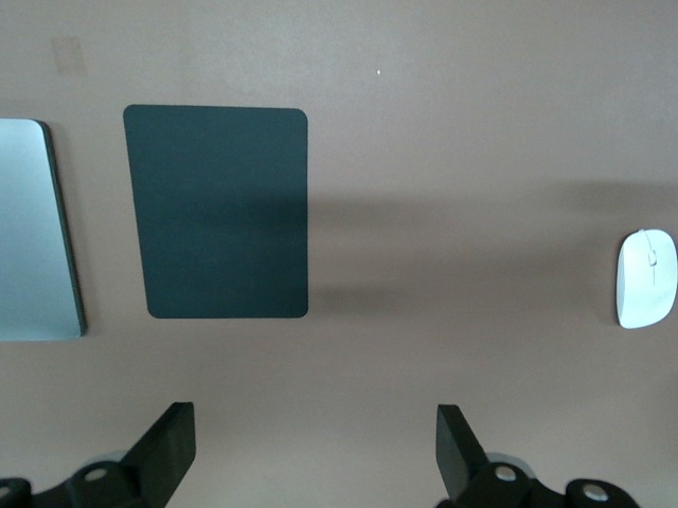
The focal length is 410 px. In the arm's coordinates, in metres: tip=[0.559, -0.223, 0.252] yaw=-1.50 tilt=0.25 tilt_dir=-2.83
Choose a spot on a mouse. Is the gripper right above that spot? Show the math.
Mouse: pixel (648, 265)
Going straight down, the gripper lands at: (315, 236)
Offset right in the image ≈ 0.345 m
Offset up in the image ≈ -0.039 m
Image right, in the arm's axes = (cos(yaw), sin(yaw)) = (cos(-1.50), sin(-1.50)) = (0.071, -0.997)
Image up, in the arm's axes = (-sin(yaw), cos(yaw)) = (0.997, 0.071)
Move = offset right × image right + offset up × image up = 0.345 × (0.071, -0.997) + (-0.039) × (0.997, 0.071) = (-0.014, -0.347) m
New position = tip + move = (0.559, -0.223) + (-0.014, -0.347) = (0.545, -0.570) m
Distance to move = √((-0.014)² + (-0.347)²) = 0.347 m
Lined up (within 0.02 m)? 0.347 ≥ 0.02, so no
